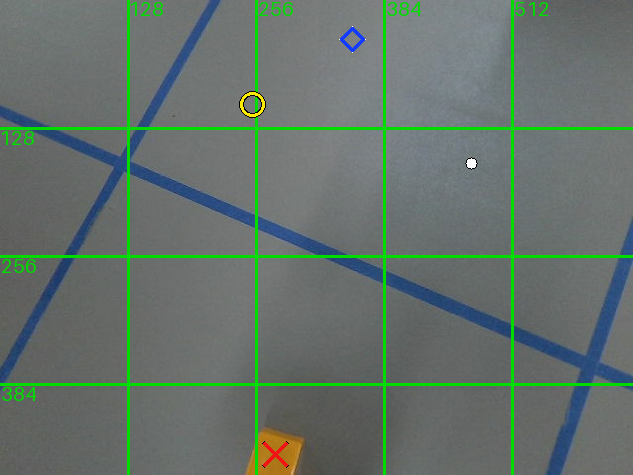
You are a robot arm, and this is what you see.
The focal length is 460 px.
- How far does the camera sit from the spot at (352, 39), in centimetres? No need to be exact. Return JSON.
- {"estimate_cm": 40}
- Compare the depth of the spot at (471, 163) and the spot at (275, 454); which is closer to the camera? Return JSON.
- {"estimate": "spot at (275, 454)"}
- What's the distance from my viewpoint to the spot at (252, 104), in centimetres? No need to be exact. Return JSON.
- {"estimate_cm": 39}
